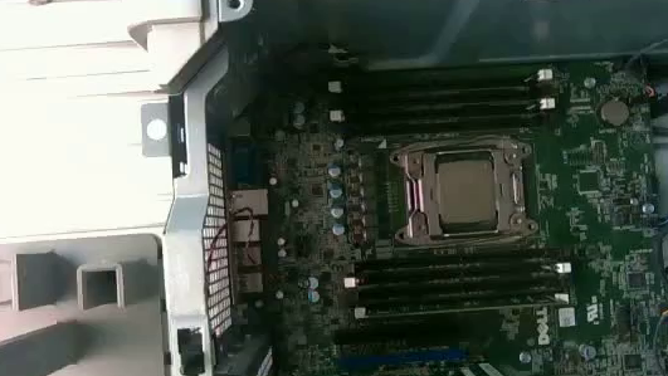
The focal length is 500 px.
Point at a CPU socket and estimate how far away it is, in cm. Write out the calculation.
Position in the image: (464, 191)
Edges: (408, 196), (524, 187)
Size in the image = √((524 − 408)² + (196 − 187)²) = 116 px
Actual size ≈ 8.3 cm
Distance = focal length × actual size / size in the image = 500 × 8.3 / 116 = 35.8 cm
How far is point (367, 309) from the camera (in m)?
0.350
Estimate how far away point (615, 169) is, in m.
0.363
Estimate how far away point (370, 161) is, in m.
0.354
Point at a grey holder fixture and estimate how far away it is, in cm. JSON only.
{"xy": [61, 342], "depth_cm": 34.3}
